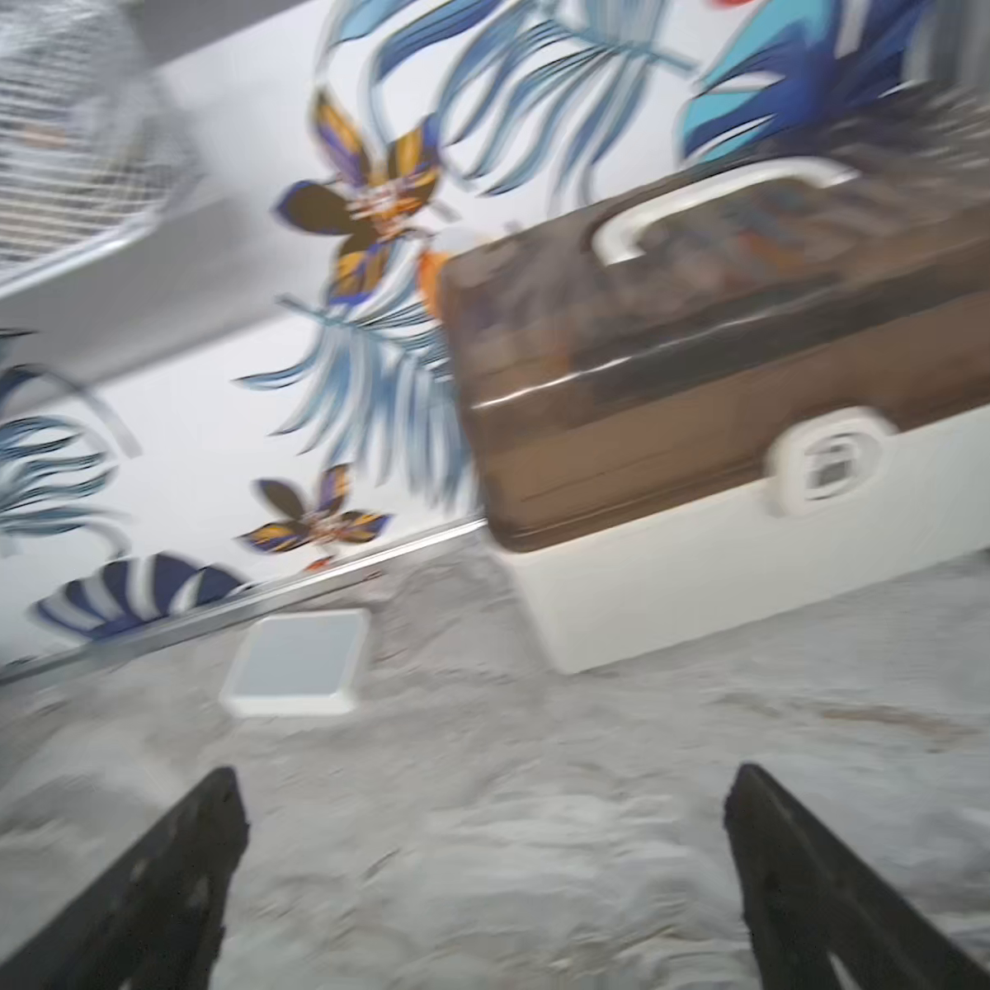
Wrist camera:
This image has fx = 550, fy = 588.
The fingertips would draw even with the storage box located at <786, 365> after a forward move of 181 mm.
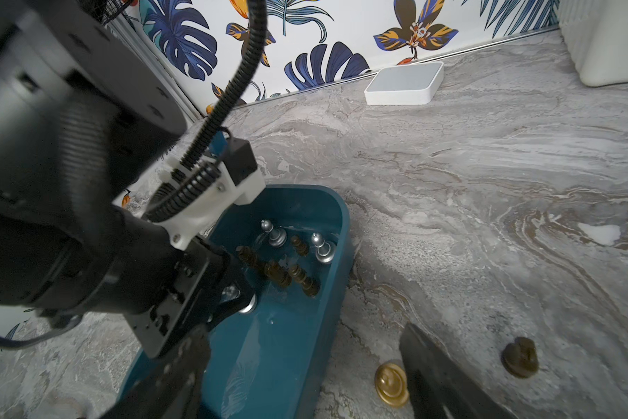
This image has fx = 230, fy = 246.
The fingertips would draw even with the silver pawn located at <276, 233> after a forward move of 192 mm.
